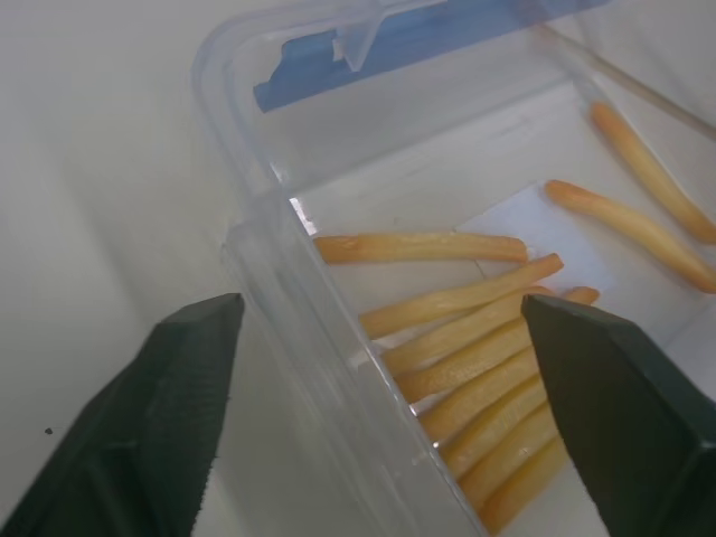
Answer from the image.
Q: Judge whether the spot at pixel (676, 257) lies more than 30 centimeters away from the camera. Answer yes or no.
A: No.
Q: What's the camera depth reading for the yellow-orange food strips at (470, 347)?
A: Approximately 14.4 centimeters.
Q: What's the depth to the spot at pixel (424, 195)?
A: Approximately 16.7 centimeters.
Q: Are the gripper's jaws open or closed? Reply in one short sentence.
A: The gripper's jaws are open.
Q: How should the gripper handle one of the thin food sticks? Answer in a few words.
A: Grip it gently to avoid breaking it.
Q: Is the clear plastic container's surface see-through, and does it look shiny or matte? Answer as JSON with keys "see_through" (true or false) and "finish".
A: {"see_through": true, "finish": "shiny"}
